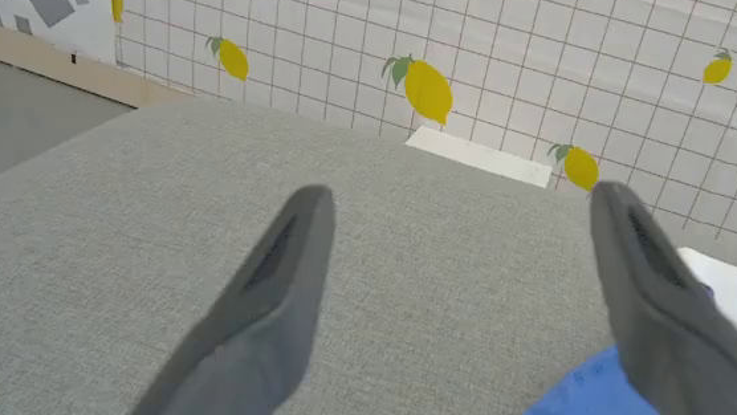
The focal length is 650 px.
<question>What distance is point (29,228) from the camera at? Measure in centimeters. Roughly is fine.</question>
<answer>36</answer>
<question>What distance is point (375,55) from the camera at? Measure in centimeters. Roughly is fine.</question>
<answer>102</answer>
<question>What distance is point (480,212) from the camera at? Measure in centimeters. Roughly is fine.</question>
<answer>43</answer>
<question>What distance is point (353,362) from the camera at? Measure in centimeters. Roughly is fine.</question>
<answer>30</answer>
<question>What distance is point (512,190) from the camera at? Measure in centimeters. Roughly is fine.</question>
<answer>46</answer>
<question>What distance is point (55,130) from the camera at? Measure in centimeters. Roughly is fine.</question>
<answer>117</answer>
